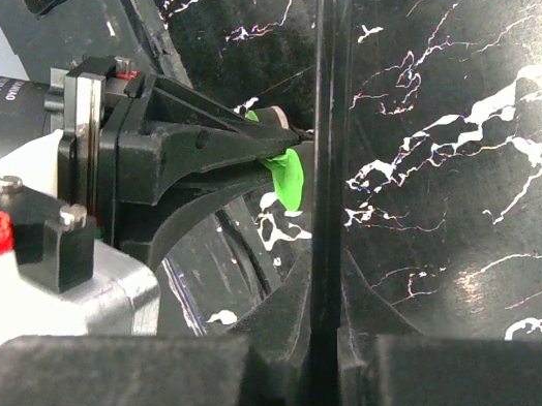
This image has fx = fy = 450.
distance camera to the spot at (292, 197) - 0.23m
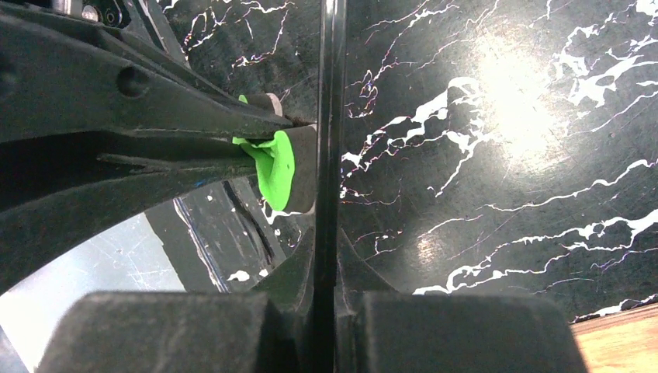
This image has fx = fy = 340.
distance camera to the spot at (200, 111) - 0.11m
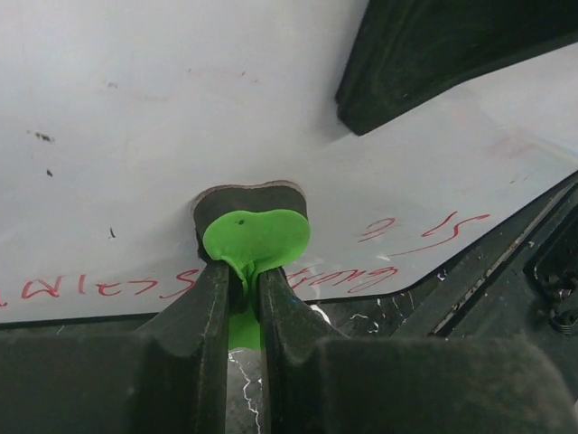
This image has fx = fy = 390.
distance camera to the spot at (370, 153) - 0.13m
